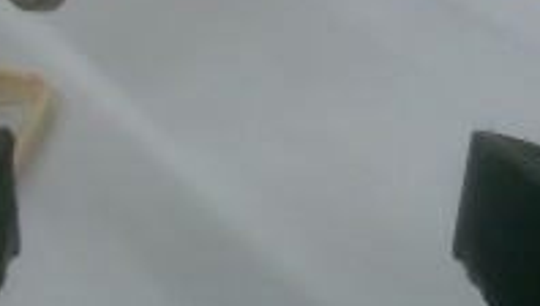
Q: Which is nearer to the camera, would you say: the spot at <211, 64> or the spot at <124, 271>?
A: spot at <124, 271>
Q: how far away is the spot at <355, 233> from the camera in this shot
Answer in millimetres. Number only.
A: 239
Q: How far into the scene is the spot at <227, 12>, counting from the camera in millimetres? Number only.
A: 314
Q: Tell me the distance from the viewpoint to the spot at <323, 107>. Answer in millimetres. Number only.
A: 280
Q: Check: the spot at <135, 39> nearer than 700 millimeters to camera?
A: yes
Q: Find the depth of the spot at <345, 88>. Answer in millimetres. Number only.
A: 290
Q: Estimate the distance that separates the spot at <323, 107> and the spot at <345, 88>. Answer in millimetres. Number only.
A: 18
